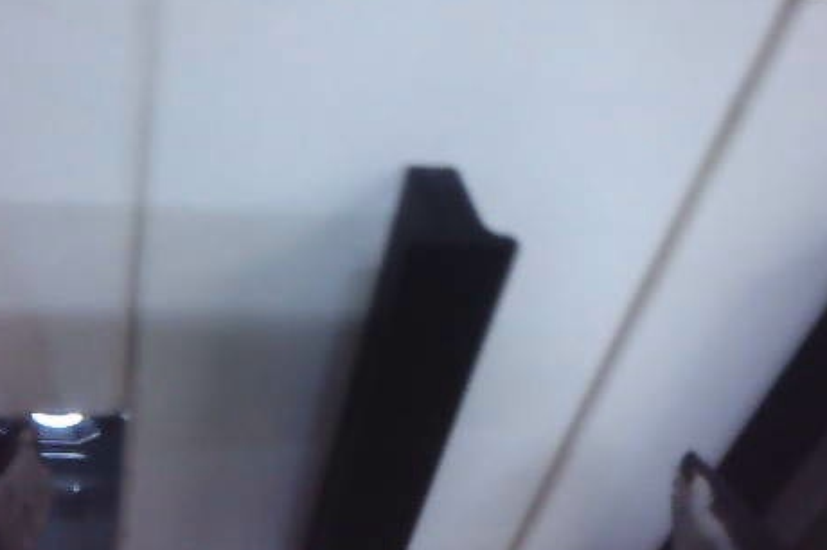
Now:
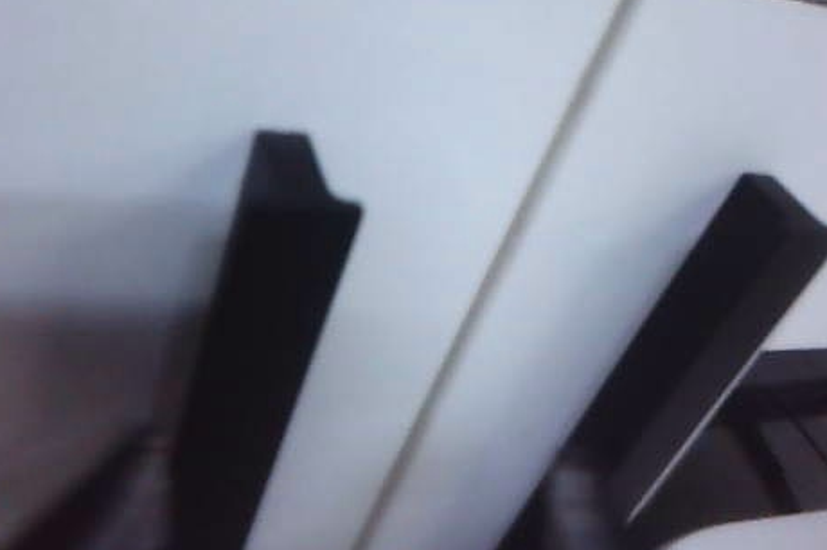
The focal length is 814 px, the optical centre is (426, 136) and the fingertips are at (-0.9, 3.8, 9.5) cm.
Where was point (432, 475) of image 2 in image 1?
[579, 493]
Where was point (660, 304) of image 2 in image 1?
[816, 332]
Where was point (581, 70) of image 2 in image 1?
[731, 96]
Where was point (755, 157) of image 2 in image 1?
out of view
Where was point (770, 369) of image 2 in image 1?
out of view
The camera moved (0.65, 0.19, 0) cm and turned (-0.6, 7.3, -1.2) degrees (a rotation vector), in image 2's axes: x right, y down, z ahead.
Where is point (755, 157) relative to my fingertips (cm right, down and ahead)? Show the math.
In image 1: out of view, so can't triangulate
Estimated depth ≈ 11.9 cm
Right of the camera = (x − centre x) × depth ÷ focal length = (755 − 426) × 11.9 ÷ 814 = 4.8 cm
Down from the camera = (y − centre y) × depth ÷ focal length = (157 − 136) × 11.9 ÷ 814 = 0.3 cm
Offset = (right, down, depth) − fingertips = (4.8, 0.3, 11.9) − (-0.9, 3.8, 9.5) = (5.7, -3.5, 2.4) cm
If I closed now, would that point be between the fingertips? no
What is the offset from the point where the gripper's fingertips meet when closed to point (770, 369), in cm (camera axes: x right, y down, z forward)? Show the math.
In image 1: out of view, so can't triangulate
Estimated depth ≈ 17.1 cm
Right of the camera = (x − centre x) × depth ÷ focal length = (770 − 426) × 17.1 ÷ 814 = 7.2 cm
Down from the camera = (y − centre y) × depth ÷ focal length = (369 − 136) × 17.1 ÷ 814 = 4.9 cm
Offset = (right, down, depth) − fingertips = (7.2, 4.9, 17.1) − (-0.9, 3.8, 9.5) = (8.1, 1.1, 7.6) cm
If I closed now, would that point be between the fingertips? no
